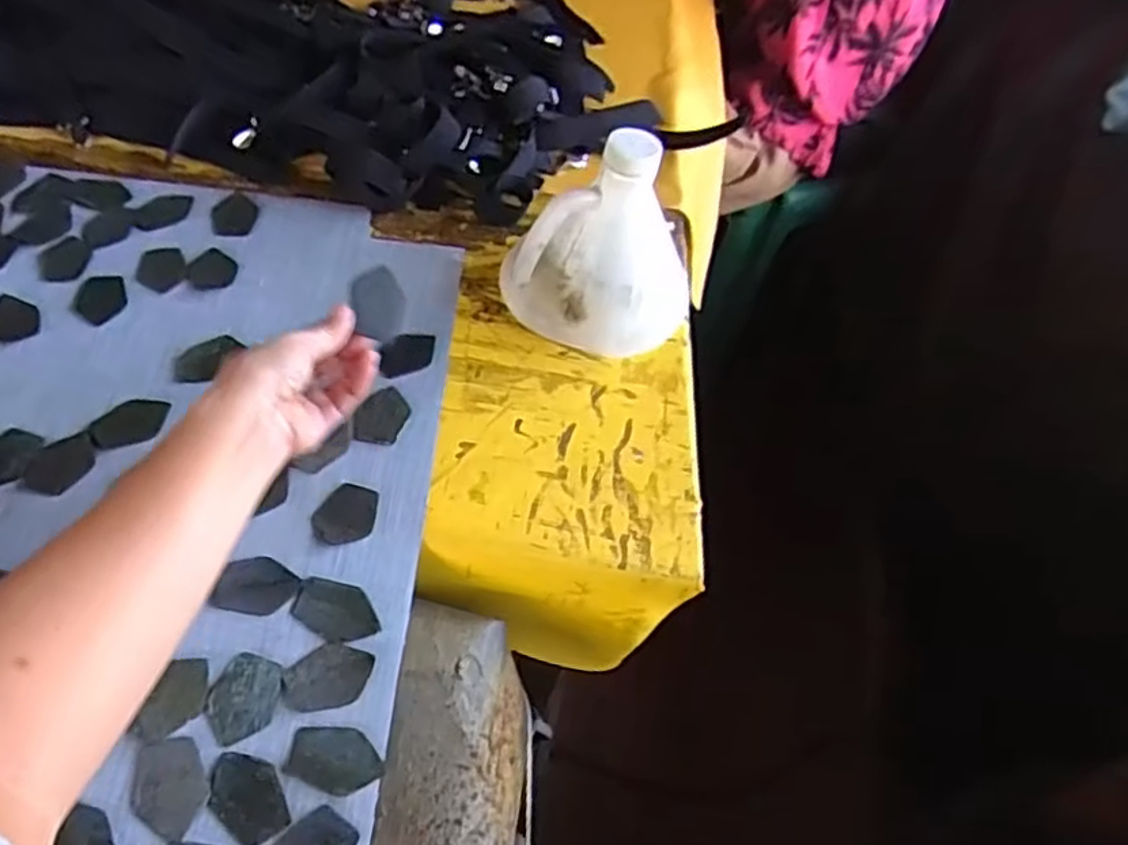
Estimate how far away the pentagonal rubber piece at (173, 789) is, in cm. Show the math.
Endpoints: (169, 738), (169, 842)
Real size: about 5.8 cm
Size in pixels = 842 - 738 = 104 px
Focal length: about 820 px
Distance = focal length * real size / size in pixels = 820 * 5.8 / 104 = 45.7 cm
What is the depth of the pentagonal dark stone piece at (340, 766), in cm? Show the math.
Endpoints: (283, 766), (384, 766)
Real size: about 5.8 cm
Size in pixels = 384 - 283 = 101 px
Distance = focal length * real size / size in pixels = 820 * 5.8 / 101 = 47.1 cm
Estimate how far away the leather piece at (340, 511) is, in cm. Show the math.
Endpoints: (312, 514), (377, 514)
Real size: about 4.3 cm
Size in pixels = 377 - 312 = 65 px
Distance = focal length * real size / size in pixels = 820 * 4.3 / 65 = 54.2 cm
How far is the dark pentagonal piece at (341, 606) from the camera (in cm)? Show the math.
Endpoints: (293, 604), (380, 626)
Real size: about 5.7 cm
Size in pixels = sqrt((380 - 293)^2 + (626 - 604)^2) = 90 px
Distance = focal length * real size / size in pixels = 820 * 5.7 / 90 = 51.9 cm
